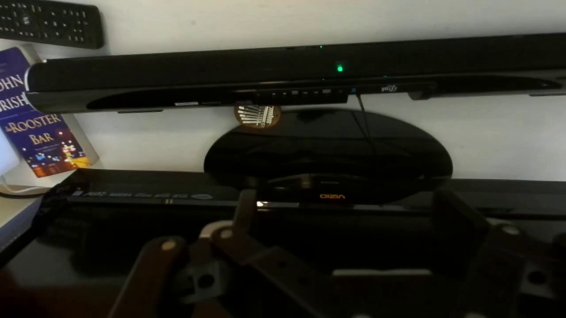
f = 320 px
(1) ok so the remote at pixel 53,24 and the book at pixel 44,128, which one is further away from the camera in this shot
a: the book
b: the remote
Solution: a
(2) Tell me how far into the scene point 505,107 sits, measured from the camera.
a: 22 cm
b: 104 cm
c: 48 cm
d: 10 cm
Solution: c
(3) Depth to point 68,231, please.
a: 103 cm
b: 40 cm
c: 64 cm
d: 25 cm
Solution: b
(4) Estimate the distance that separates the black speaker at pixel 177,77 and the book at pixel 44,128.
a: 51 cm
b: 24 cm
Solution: b
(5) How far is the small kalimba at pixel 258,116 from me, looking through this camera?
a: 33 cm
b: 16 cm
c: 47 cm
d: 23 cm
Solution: c
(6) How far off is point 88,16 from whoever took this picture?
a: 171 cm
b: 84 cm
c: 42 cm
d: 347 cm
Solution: c
